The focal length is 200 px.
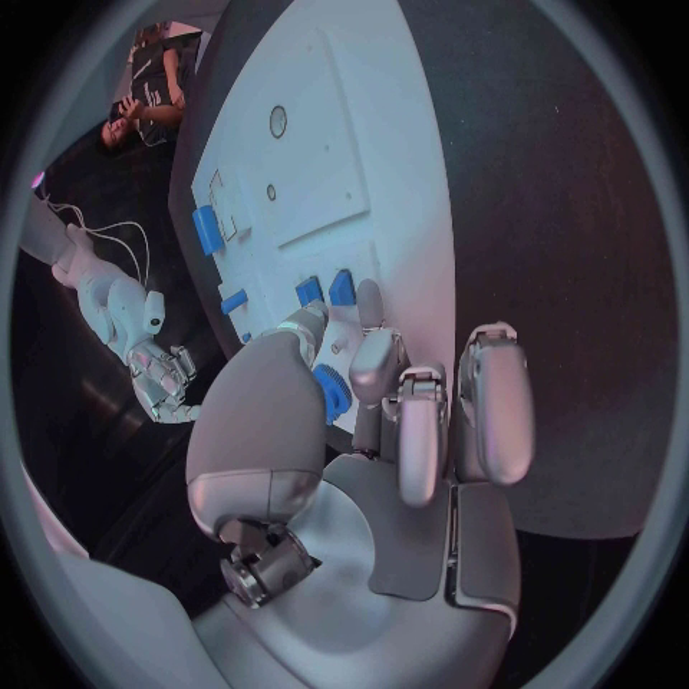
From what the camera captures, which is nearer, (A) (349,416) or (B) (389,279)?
(B) (389,279)

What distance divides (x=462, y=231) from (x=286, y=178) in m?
0.136

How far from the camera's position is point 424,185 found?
0.293ft

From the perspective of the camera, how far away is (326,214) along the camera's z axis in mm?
131

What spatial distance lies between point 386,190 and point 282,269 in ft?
0.417

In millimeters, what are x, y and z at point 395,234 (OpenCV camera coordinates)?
(30, -56, 113)

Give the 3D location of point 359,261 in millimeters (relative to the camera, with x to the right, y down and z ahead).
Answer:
(9, -48, 135)

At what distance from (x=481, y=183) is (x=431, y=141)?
0.031 meters

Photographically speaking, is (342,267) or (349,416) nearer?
(342,267)

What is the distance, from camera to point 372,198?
0.109 m

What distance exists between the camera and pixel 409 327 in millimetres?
142

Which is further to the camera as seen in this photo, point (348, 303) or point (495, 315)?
point (348, 303)

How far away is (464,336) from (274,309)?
0.216 m

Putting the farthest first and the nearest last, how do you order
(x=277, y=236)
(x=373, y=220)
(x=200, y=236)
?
(x=200, y=236) > (x=277, y=236) > (x=373, y=220)

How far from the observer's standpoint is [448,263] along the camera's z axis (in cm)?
10.4

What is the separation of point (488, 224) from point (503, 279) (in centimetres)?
2.6

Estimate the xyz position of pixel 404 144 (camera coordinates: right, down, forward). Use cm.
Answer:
(3.1, -8.8, 8.3)

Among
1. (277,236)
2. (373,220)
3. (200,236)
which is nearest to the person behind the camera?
(373,220)

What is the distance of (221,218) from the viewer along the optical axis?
0.656 ft

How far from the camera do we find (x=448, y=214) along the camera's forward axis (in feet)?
0.295

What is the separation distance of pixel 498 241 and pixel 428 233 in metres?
0.040

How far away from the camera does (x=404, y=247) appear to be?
4.50 inches

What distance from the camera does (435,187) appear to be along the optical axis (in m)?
0.087
